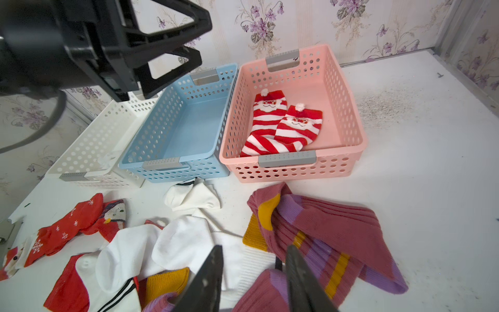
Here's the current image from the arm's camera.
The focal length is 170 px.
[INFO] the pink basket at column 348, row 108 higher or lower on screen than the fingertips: higher
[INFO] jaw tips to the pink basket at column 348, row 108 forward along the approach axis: 223 millimetres
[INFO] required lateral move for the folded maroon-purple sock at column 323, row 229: right
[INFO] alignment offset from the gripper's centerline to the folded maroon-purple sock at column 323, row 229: 90 millimetres to the right, then 89 millimetres down
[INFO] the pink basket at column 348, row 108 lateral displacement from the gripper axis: 155 millimetres to the right
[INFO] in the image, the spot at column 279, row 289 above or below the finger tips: below
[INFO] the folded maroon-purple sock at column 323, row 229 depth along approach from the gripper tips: 96 millimetres
